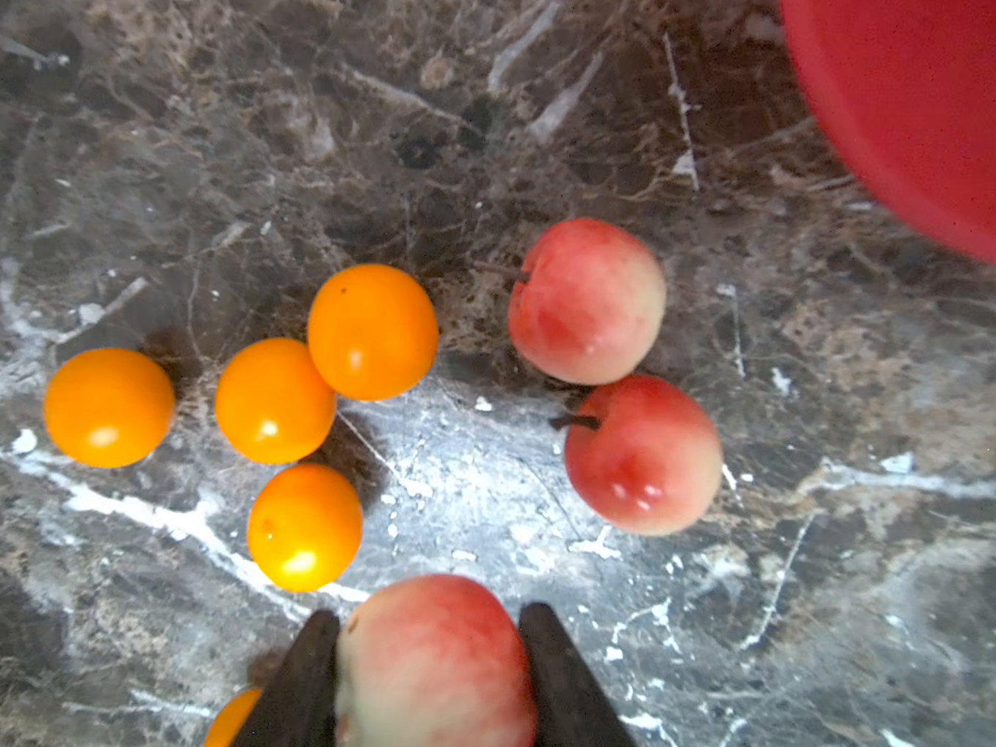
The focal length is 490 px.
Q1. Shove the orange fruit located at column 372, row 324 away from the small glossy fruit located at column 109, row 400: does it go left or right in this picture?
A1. Right.

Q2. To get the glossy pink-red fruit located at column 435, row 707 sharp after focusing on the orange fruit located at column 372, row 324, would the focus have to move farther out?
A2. No.

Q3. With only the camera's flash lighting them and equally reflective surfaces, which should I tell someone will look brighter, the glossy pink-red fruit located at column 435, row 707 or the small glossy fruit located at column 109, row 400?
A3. The glossy pink-red fruit.

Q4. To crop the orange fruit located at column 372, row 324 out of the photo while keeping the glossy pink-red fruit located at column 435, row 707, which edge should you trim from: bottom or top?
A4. Top.

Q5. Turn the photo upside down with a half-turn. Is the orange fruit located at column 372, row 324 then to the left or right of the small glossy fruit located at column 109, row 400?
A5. Left.

